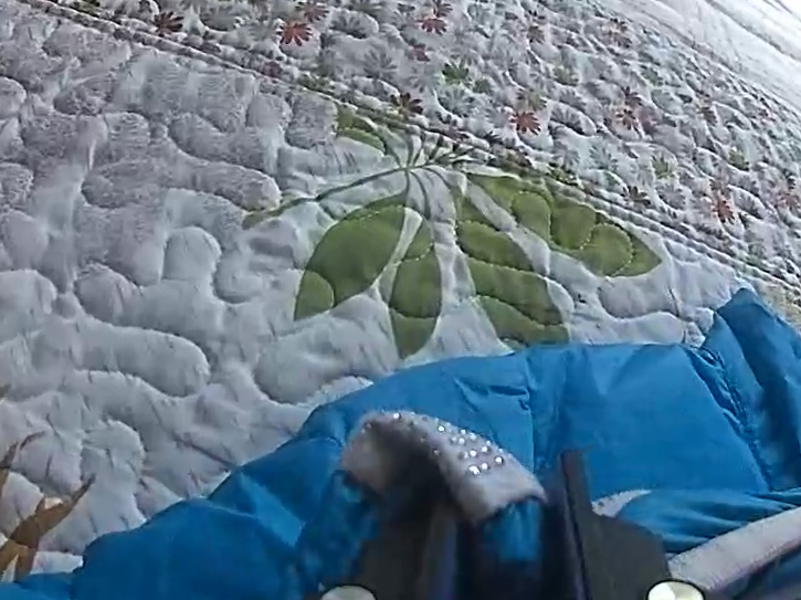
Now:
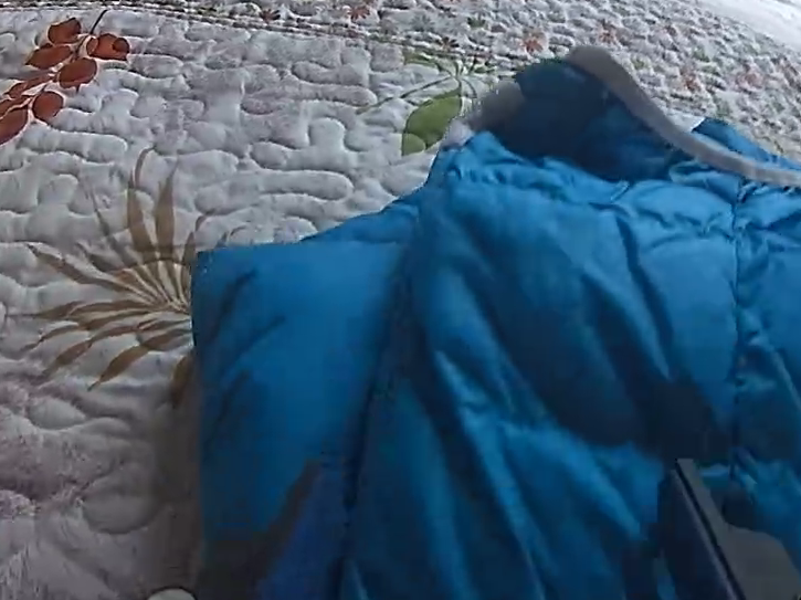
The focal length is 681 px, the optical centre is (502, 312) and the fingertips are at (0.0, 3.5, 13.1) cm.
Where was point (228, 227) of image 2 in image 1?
[19, 428]
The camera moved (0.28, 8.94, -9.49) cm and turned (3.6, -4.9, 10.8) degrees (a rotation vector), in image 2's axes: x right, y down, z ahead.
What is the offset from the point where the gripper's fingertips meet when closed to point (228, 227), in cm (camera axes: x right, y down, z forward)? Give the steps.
Same point in image 1: (19, 428)
Lens distortion: too large to triangulate
Depth: about 23.4 cm
Right of the camera: about -10.0 cm
Down from the camera: about -3.1 cm
Offset = (right, down, depth) - fingertips = (-10.0, -3.1, 23.4) - (0.0, 3.5, 13.1) = (-10.0, -6.6, 10.3) cm
If I closed now, would that point be between the fingertips? no
